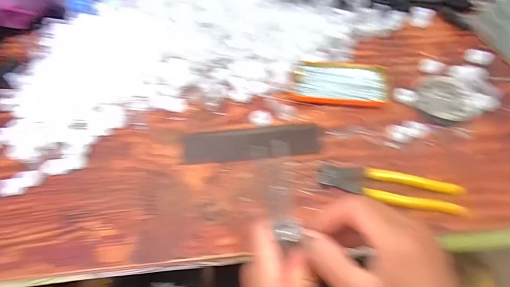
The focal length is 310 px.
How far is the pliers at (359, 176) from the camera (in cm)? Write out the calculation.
Opposite edges: (317, 178), (467, 210)
Real size parallel to the image plane ≈ 19.2 cm
Size in the image = sqrt((467 - 317)^2 + (210 - 178)^2) = 153 px
Depth = focal length * real size / size in the image = 310 * 19.2 / 153 = 38.9 cm
